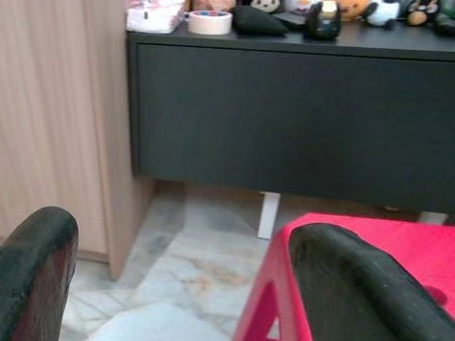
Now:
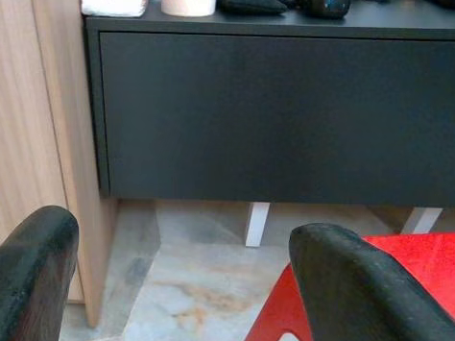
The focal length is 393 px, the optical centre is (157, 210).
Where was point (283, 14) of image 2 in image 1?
[286, 35]
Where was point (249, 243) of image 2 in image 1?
[260, 235]
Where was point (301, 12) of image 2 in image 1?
[302, 34]
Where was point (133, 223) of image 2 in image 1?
[164, 209]
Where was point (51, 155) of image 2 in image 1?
[91, 129]
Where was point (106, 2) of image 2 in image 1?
[144, 22]
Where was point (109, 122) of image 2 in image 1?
[143, 114]
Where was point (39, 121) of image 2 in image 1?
[84, 103]
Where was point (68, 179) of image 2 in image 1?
[102, 149]
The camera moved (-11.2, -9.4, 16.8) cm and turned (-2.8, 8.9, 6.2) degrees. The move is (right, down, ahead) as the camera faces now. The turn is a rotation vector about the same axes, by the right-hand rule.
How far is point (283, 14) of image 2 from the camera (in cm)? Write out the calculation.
Match in image 1: (286, 35)
Lens distortion: small
Corrected for the turn = (286, 35) rotated by (2.8, -8.9, -6.2) degrees = (203, 8)
Disparity in x = 203 - 283 = -80 px
Pixels from centre = 203 - 157 = 46 px
Depth = (focal length · move right - pixels from centre · move ahead) / disparity = (393 · (-11.2) - 46 · 16.8) / (-80) = (-4401.6 - 772.8) / (-80) = -5174.4 / (-80) = 64.7 cm
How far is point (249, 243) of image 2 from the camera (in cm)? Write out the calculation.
Match in image 1: (260, 235)
Lens distortion: small
Corrected for the turn = (260, 235) rotated by (2.8, -8.9, -6.2) degrees = (198, 208)
Disparity in x = 198 - 249 = -51 px
Pixels from centre = 198 - 157 = 41 px
Depth = (focal length · move right - pixels from centre · move ahead) / disparity = (393 · (-11.2) - 41 · 16.8) / (-51) = (-4401.6 - 688.8) / (-51) = -5090.4 / (-51) = 99.8 cm
